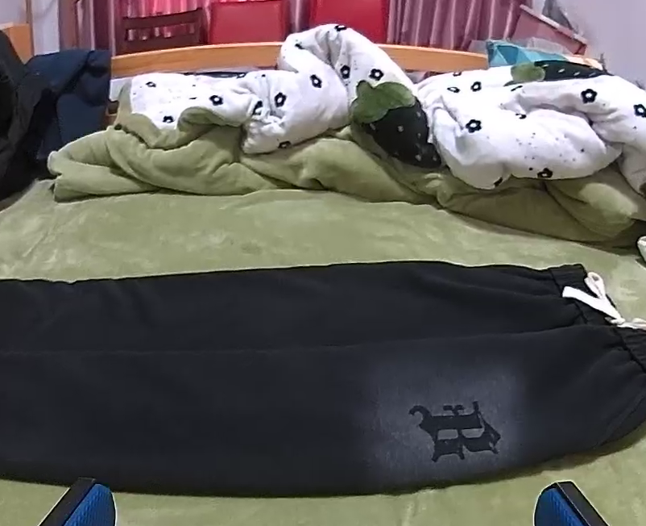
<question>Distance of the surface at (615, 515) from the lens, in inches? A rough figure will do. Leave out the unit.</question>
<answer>12</answer>
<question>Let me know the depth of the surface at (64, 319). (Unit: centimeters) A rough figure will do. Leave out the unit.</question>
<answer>53</answer>
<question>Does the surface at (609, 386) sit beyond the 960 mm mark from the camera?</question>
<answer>no</answer>
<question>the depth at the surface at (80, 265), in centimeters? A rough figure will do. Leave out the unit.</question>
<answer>66</answer>
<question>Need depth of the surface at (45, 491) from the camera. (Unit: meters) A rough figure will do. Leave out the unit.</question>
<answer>0.32</answer>
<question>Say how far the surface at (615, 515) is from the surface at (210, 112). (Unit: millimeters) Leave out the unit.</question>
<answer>840</answer>
